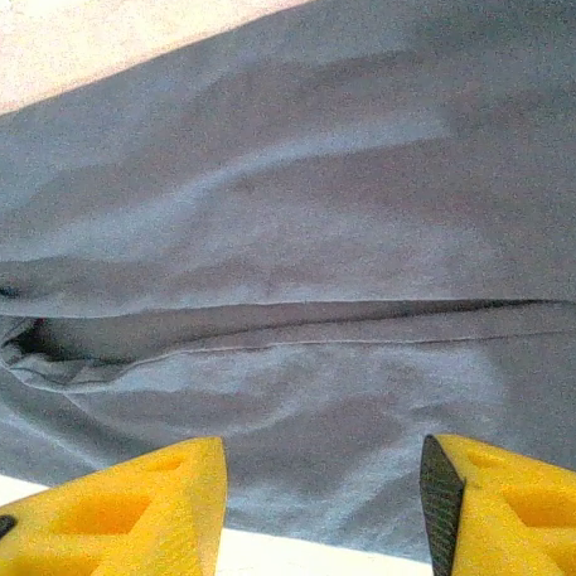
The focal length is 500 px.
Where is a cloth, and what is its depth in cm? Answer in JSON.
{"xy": [412, 156], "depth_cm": 18.5}
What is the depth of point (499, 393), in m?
0.192
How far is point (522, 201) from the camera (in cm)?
17.3
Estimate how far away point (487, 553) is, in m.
0.060
